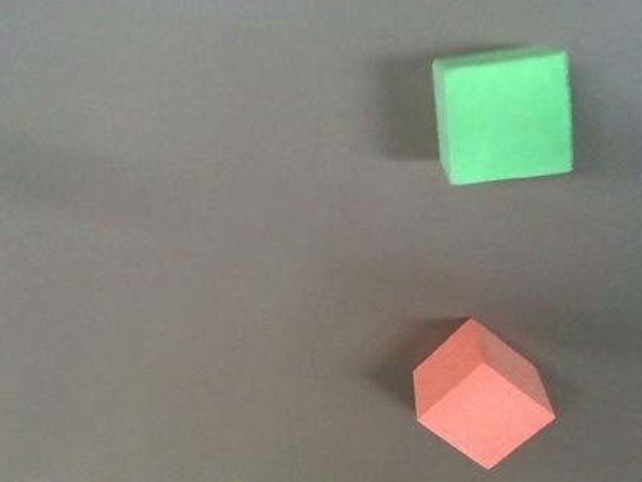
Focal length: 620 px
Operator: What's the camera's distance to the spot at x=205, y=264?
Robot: Approximately 431 mm.
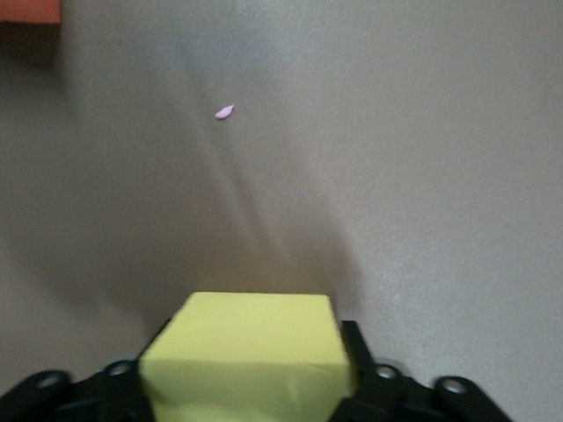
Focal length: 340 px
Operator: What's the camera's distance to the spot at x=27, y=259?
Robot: Approximately 159 mm.
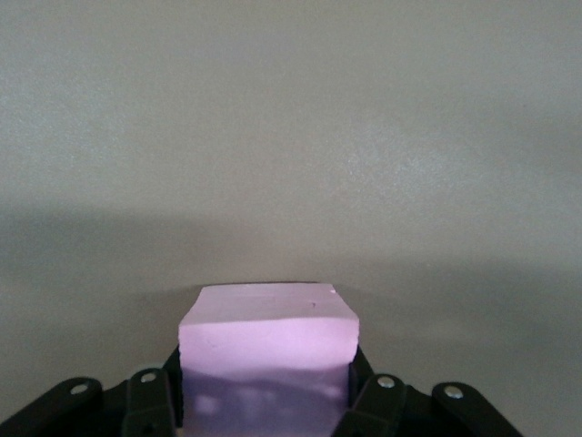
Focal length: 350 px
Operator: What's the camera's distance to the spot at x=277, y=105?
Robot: Approximately 178 mm.
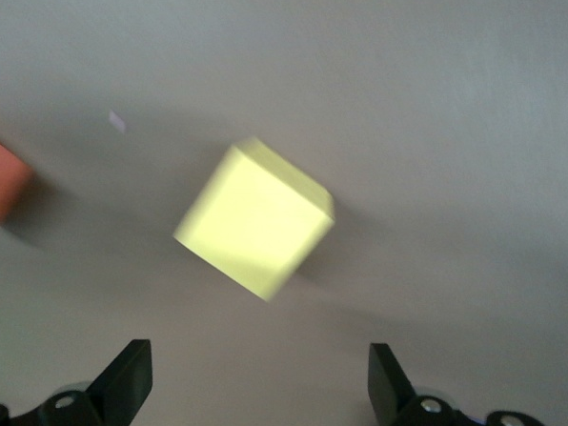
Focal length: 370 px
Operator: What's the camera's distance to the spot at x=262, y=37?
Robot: Approximately 228 mm.
